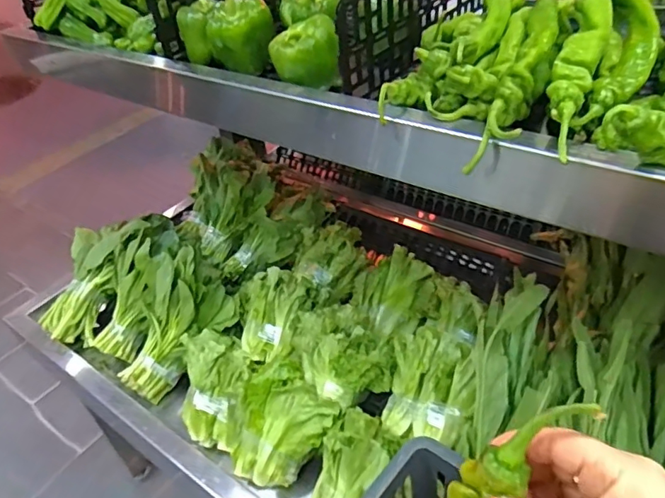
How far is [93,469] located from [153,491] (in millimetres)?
233

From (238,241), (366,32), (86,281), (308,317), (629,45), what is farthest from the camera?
(238,241)

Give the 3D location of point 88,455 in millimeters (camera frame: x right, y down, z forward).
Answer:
(-755, 642, 1615)

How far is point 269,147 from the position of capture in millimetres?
1519

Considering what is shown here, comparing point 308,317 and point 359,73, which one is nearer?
point 359,73

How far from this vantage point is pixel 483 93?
446mm

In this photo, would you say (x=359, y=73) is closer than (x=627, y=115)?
No

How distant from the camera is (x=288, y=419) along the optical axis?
2.403ft

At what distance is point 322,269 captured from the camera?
3.265ft

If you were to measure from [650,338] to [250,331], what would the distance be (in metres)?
0.611

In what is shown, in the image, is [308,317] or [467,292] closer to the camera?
[308,317]

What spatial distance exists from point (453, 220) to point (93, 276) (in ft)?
2.615

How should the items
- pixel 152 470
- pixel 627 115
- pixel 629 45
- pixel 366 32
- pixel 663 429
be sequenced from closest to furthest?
pixel 627 115, pixel 629 45, pixel 366 32, pixel 663 429, pixel 152 470

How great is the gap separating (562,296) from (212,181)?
0.761 meters

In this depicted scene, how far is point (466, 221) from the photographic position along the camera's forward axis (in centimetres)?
119.6

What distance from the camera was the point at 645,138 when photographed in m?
0.343

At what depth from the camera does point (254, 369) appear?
0.780m

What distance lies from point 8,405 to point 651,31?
2.061 m

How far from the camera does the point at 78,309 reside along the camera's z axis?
102.6cm

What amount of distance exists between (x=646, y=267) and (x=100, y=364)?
3.279ft

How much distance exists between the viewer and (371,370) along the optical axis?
2.378 ft

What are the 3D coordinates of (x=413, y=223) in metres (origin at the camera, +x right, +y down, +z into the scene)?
(0.199, -0.063, 1.258)

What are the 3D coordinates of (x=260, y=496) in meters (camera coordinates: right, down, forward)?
(-0.109, 0.377, 0.792)
